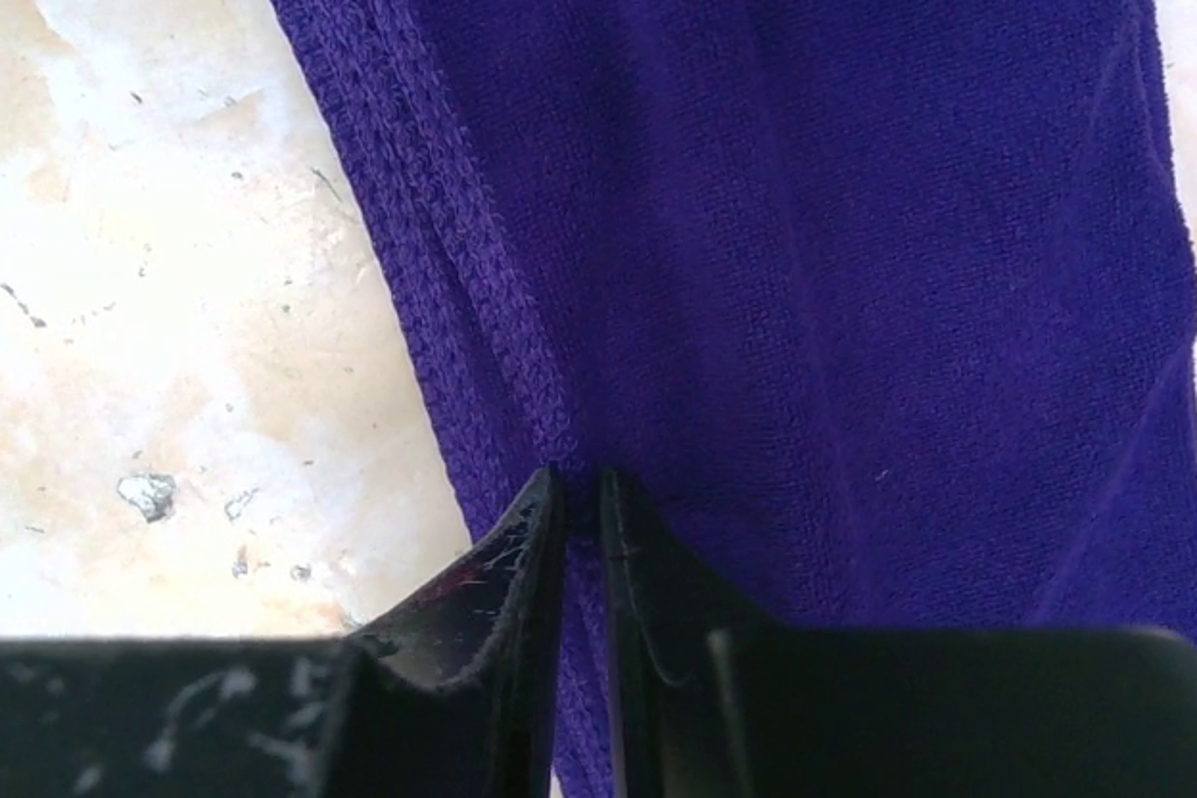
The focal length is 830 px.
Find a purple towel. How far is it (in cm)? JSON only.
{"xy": [752, 146], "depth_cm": 13.9}
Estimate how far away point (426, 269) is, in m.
0.14
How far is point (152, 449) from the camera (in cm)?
13.9
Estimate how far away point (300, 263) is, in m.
0.14
